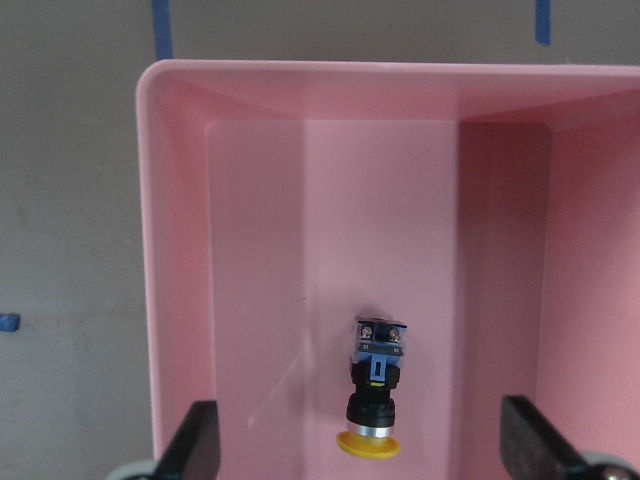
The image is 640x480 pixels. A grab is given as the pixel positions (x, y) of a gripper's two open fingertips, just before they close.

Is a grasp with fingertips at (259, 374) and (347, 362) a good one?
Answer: No

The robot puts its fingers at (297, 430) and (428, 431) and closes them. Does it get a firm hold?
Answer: Yes

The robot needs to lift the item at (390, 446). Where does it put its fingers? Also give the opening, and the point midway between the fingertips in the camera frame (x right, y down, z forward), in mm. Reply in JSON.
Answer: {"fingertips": [[329, 372], [409, 373]], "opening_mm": 50, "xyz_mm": [30, 82, 291]}

